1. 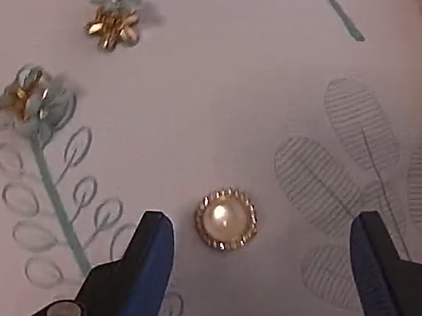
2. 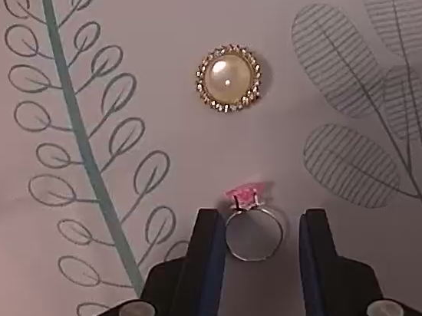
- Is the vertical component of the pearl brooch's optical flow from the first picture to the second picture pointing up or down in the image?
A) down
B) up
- B) up
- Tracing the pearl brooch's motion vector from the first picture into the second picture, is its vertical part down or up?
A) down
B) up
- B) up
